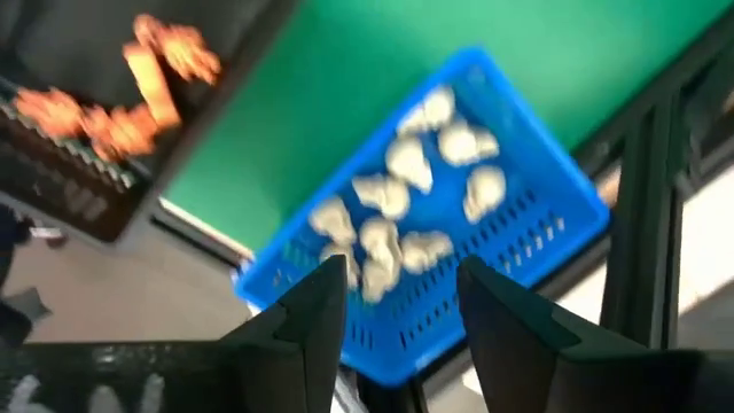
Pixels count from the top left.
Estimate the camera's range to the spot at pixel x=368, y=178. That's 0.205 meters.
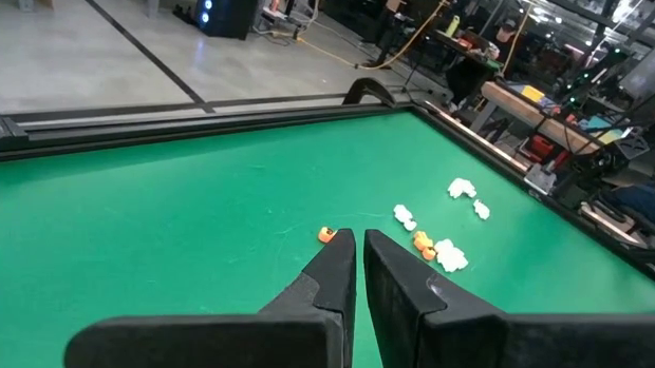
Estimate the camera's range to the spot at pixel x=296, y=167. That's 0.406 meters.
